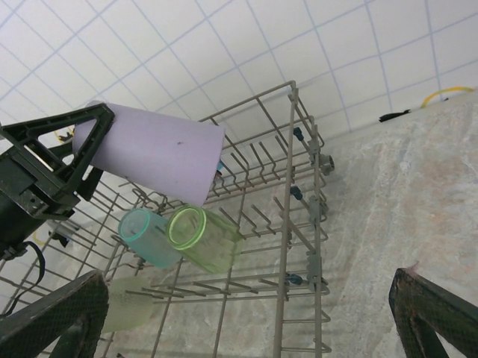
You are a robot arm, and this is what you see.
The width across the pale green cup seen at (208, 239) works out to 72 mm.
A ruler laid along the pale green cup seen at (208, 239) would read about 107 mm.
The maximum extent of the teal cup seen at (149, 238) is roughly 115 mm.
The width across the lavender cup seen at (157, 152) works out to 70 mm.
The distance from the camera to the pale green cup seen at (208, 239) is 381 mm.
